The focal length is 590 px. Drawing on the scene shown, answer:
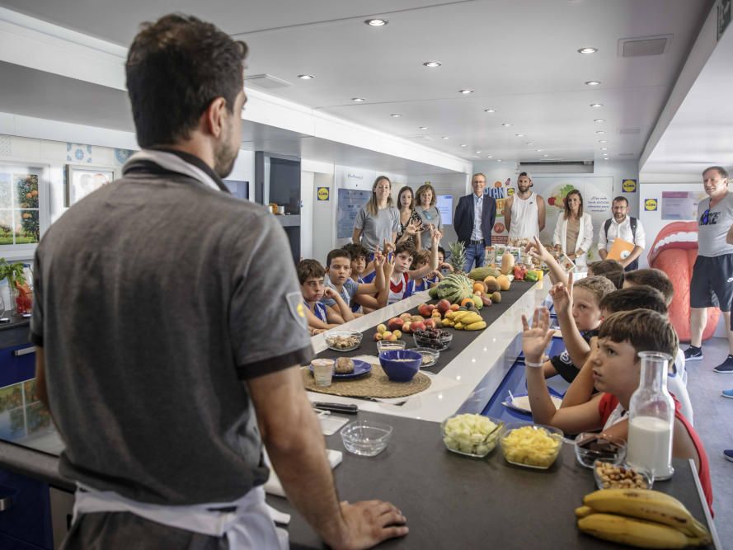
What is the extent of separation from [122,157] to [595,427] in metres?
5.49

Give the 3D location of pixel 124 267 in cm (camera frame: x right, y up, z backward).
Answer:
(-36, 1, -88)

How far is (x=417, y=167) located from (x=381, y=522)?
11.0 metres

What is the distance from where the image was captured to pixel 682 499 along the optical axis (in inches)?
49.2

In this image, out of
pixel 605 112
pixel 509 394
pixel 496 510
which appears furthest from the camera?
pixel 605 112

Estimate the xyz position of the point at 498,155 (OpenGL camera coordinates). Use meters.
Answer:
(2.70, 2.44, -12.00)

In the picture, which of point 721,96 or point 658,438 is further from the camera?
point 721,96

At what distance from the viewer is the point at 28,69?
3.61 meters

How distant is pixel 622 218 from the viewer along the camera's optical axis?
8111mm

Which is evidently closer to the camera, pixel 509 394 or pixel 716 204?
pixel 509 394

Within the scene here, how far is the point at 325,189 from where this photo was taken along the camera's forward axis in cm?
1035

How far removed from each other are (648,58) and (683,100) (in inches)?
16.1

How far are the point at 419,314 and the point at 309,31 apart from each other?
6.39ft

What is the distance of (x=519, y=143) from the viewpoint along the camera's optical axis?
32.5 feet

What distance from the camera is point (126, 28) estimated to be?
376 cm

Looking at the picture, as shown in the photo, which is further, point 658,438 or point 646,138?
point 646,138

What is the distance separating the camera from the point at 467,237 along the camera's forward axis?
29.9ft

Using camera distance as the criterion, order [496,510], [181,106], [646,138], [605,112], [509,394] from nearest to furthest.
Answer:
1. [181,106]
2. [496,510]
3. [509,394]
4. [605,112]
5. [646,138]

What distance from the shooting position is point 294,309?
35.9 inches

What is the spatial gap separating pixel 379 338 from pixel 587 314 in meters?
1.10

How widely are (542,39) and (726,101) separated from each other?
1.46m

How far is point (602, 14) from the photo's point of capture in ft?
11.2

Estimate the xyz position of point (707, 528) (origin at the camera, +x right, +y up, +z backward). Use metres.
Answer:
(0.66, -0.49, -1.13)
